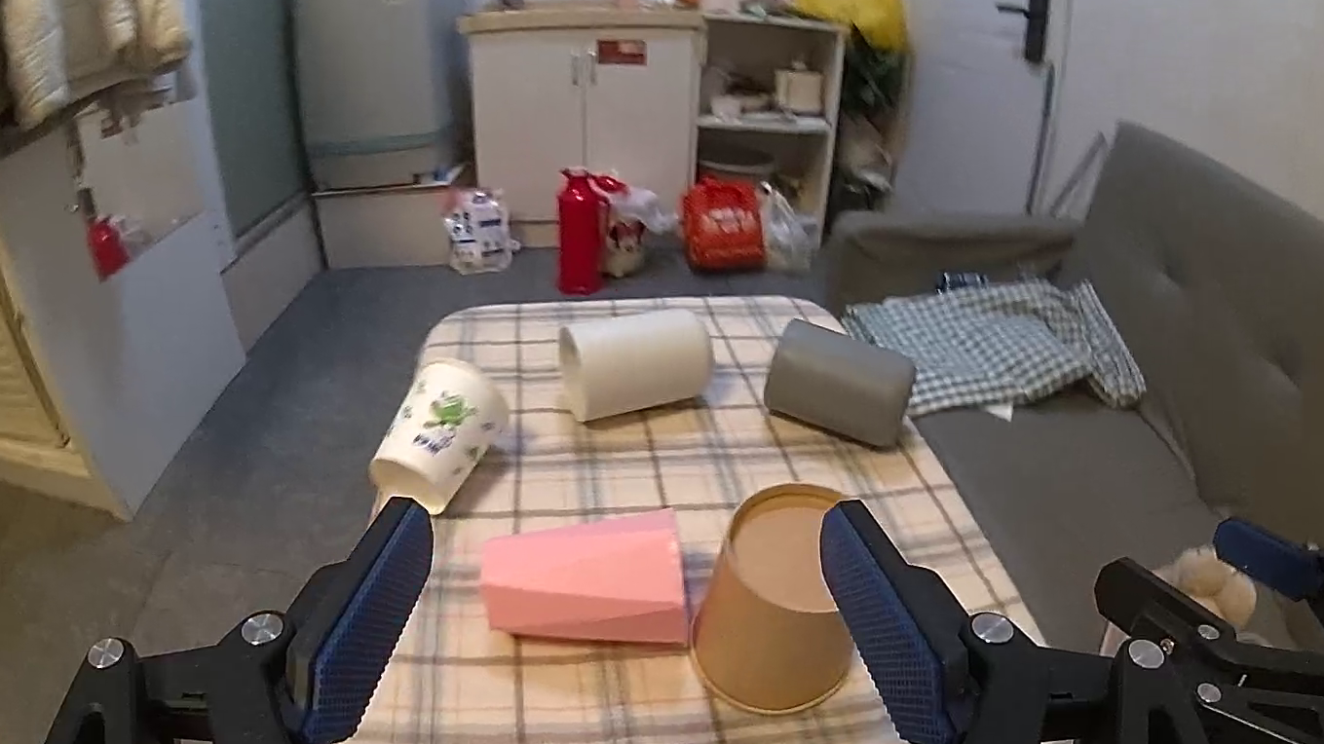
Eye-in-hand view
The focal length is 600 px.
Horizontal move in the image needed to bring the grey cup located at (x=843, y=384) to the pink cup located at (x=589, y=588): left.
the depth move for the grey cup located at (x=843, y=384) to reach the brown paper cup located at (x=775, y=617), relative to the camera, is closer
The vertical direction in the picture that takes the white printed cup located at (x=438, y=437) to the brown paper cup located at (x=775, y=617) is down.
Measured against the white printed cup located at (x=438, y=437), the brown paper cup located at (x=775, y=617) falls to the right in the image.
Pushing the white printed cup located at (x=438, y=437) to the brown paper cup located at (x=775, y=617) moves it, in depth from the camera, closer
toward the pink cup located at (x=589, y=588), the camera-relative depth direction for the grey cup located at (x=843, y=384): closer
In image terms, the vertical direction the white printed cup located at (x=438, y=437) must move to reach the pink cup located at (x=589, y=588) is down.
